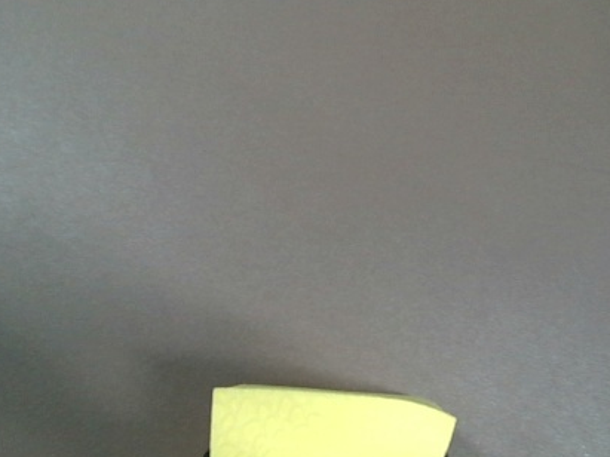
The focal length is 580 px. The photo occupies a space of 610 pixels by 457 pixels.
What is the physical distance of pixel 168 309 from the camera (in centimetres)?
20.3

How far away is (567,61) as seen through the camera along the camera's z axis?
0.223 metres

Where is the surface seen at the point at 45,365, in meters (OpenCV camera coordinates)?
(-0.087, 0.047, 0.200)

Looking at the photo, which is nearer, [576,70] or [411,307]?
[411,307]

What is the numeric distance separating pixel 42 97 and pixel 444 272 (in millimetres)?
160

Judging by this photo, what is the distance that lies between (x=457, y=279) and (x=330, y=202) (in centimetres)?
5.4

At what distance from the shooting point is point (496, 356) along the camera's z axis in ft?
0.646

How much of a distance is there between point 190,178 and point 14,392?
0.305ft

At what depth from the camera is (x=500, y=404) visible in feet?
0.634

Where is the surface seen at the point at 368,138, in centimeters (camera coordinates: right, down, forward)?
(2.4, -3.4, 21.7)

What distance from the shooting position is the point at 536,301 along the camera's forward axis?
0.660ft

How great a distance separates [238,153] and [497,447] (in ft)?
0.460

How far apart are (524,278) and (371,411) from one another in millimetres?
95

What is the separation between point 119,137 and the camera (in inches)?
8.60

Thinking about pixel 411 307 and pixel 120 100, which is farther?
pixel 120 100

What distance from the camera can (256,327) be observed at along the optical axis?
20.1cm

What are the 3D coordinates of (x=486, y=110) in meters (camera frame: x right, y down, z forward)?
(0.070, -0.046, 0.219)

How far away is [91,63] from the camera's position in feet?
0.740

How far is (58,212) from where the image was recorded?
21.2 cm

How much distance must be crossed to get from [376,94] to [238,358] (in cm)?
11.1
